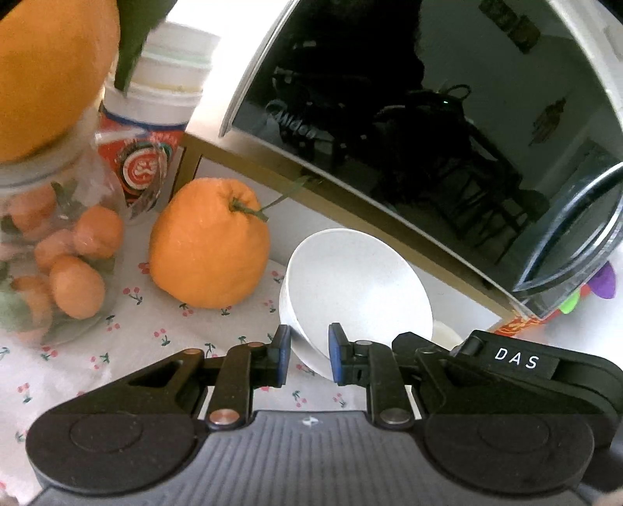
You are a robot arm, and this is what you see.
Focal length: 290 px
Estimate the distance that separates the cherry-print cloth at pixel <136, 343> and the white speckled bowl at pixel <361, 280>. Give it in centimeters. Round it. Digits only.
17
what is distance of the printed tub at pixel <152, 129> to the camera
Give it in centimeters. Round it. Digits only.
17
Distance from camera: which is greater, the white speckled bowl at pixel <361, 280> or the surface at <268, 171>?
surface at <268, 171>
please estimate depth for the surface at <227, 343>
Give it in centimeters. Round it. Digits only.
22
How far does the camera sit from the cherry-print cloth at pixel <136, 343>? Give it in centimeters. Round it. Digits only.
18
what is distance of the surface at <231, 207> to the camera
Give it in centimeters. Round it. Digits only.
19
